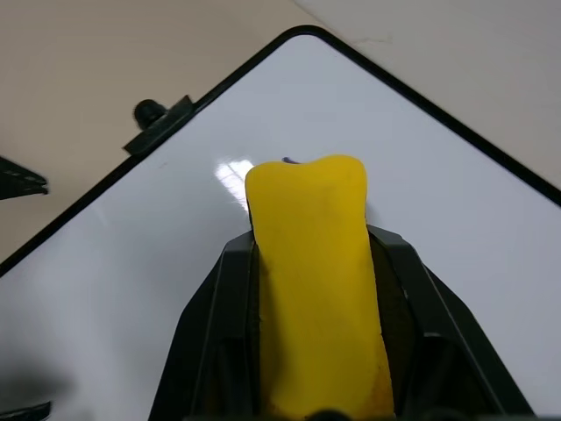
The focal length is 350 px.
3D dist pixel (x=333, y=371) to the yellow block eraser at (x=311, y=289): 0.02 m
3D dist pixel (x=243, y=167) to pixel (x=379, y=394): 0.08 m
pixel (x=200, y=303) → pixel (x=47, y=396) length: 0.08 m
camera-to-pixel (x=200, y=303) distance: 0.07 m
